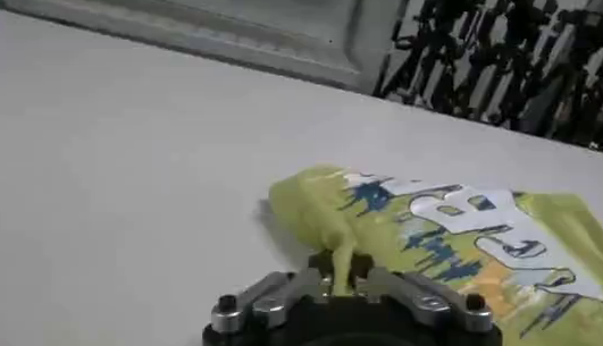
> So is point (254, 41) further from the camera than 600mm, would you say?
yes
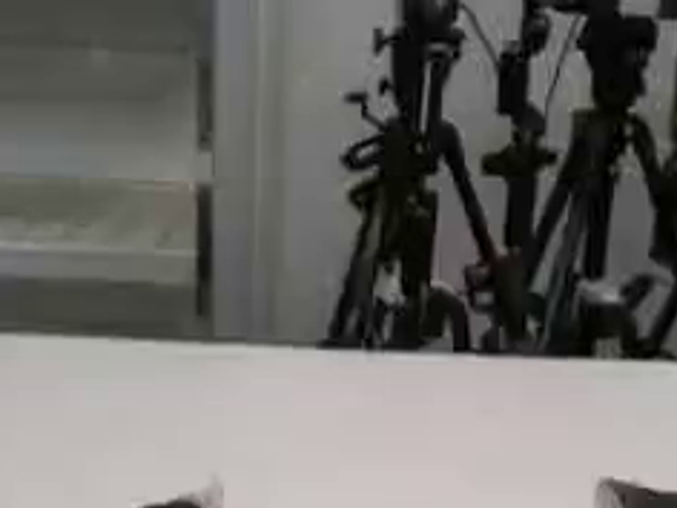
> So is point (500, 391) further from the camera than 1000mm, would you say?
no
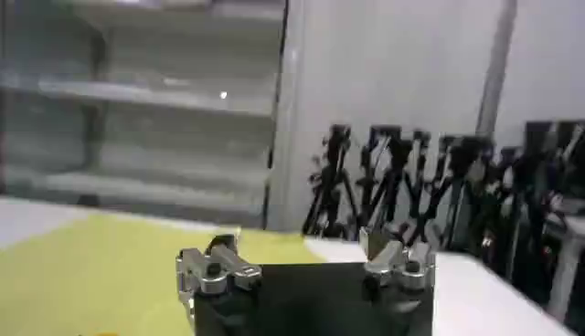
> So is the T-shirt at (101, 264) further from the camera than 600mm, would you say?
no
